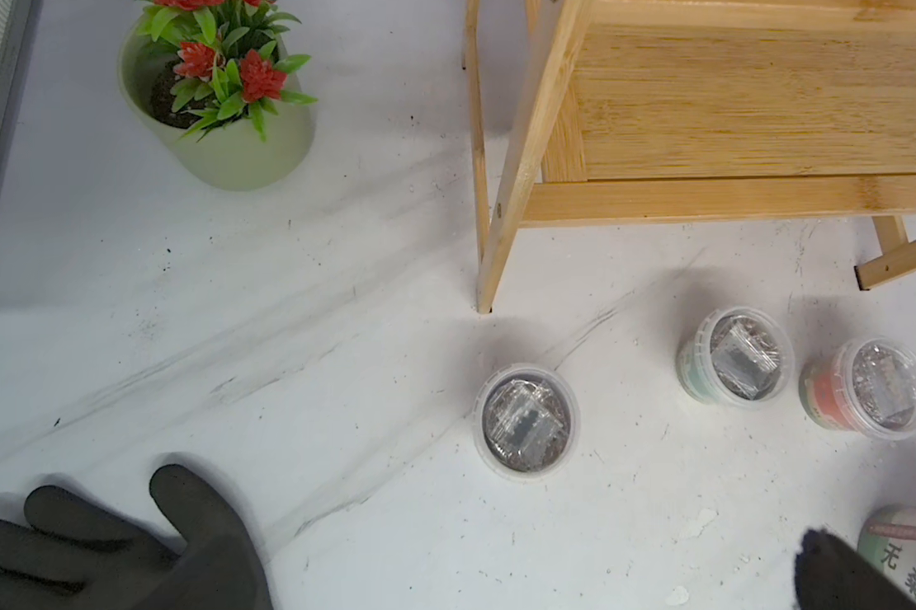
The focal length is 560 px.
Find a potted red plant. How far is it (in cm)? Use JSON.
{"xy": [211, 91], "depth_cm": 33.6}
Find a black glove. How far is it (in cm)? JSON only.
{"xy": [74, 569], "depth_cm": 32.9}
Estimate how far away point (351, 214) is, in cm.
44.4
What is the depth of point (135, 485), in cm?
36.6
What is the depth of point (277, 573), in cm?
36.2
